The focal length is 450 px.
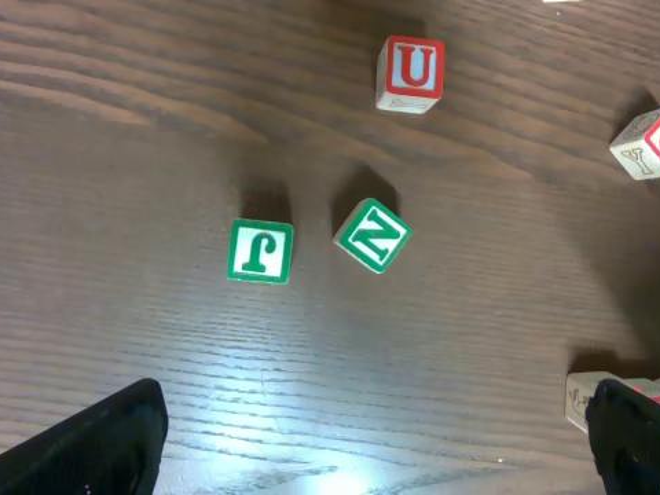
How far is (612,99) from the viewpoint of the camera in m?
0.266

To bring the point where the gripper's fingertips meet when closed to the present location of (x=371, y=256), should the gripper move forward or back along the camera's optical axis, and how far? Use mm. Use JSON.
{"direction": "forward", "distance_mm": 134}

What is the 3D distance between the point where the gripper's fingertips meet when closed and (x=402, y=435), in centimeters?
19.1

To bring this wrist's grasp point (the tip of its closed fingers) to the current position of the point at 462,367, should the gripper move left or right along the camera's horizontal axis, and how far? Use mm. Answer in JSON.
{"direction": "right", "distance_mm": 73}

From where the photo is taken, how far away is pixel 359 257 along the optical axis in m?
0.229

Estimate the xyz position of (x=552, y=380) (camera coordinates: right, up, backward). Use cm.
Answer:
(14.1, -8.4, -27.0)

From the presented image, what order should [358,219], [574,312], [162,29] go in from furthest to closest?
[574,312] → [162,29] → [358,219]

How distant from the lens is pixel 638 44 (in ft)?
0.872

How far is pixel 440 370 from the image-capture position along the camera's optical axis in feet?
0.870

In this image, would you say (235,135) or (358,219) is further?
(235,135)

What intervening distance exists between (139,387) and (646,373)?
0.312m

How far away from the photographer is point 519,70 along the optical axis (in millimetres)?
261

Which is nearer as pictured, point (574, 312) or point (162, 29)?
point (162, 29)

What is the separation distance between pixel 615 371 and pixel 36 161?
36.2 centimetres

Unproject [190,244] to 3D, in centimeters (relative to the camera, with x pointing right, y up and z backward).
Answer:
(-7.6, 0.2, -25.3)

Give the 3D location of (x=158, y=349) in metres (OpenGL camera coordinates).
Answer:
(-0.093, -0.056, -0.254)

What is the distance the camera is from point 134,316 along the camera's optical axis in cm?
25.3

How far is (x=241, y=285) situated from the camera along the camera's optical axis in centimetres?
25.6

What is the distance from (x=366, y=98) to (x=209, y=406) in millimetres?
196

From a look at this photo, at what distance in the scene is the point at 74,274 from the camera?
250mm

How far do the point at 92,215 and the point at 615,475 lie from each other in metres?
0.254

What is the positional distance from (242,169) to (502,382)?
20.1 centimetres

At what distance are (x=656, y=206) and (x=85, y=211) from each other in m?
0.342

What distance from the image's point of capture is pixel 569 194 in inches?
10.48

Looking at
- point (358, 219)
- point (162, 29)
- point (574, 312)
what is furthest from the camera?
point (574, 312)

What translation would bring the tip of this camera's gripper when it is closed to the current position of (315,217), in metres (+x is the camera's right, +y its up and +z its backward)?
(-0.016, 0.051, -0.162)
